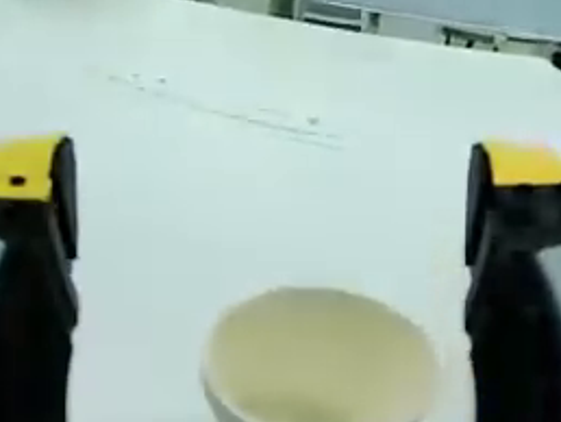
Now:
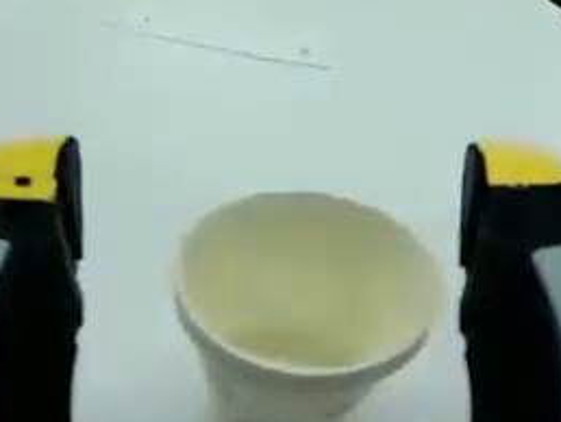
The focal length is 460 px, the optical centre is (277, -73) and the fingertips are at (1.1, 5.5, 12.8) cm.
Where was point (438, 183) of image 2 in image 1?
[440, 259]
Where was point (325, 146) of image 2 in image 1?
[329, 221]
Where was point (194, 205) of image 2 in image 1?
[205, 274]
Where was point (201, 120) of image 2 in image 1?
[207, 188]
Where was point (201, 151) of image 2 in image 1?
[208, 220]
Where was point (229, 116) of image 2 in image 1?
[235, 186]
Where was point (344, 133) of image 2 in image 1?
[348, 208]
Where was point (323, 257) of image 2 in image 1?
[329, 348]
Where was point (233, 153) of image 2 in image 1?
[240, 225]
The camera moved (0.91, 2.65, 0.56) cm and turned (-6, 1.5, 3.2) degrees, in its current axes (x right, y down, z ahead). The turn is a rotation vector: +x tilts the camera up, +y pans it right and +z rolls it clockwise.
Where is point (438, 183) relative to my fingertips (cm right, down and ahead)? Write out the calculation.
Match in image 1: (440, 259)
Lens distortion: too large to triangulate
Depth by eye ≈ 27.5 cm
Right of the camera ≈ 11.4 cm
Down from the camera ≈ 18.2 cm
From the fingertips = (right, down, depth) - fingertips = (11.4, 18.2, 27.5) - (1.1, 5.5, 12.8) = (10.3, 12.7, 14.7) cm
Would closing now pinch that exact spot? no
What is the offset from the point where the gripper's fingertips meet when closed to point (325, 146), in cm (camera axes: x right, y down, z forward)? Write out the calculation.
Match in image 1: (329, 221)
Lens distortion: too large to triangulate
Depth by eye ≈ 32.6 cm
Right of the camera ≈ 3.7 cm
Down from the camera ≈ 17.0 cm
From the fingertips = (right, down, depth) - fingertips = (3.7, 17.0, 32.6) - (1.1, 5.5, 12.8) = (2.6, 11.5, 19.8) cm
Would closing now pinch that exact spot? no
